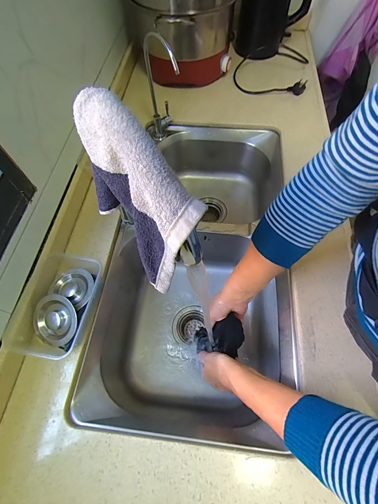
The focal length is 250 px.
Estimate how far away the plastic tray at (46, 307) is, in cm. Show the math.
Edges: (73, 256), (35, 357)
Actual size: about 18.7 cm
Size in the image = sqrt((73 - 35)^2 + (357 - 256)^2) = 108 px
Depth = focal length * actual size / size in the image = 250 * 18.7 / 108 = 43.3 cm
